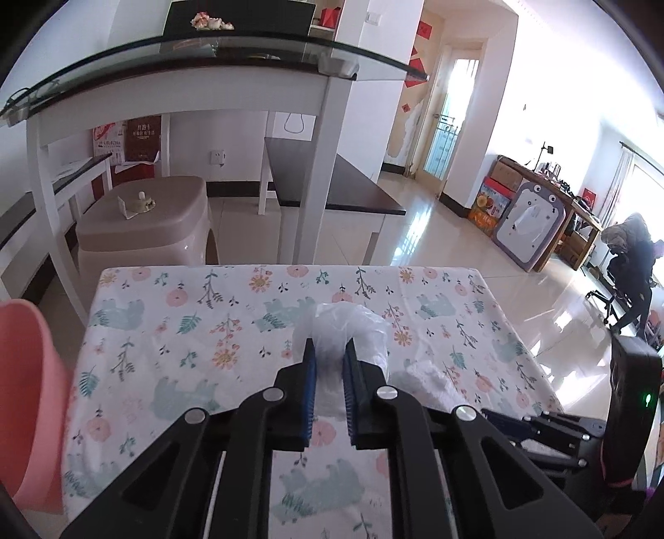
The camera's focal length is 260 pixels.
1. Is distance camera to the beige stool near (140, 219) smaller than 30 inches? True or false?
True
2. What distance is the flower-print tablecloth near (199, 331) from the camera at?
I'd say 8.0 inches.
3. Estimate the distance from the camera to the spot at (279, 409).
I'd say 2.9 inches.
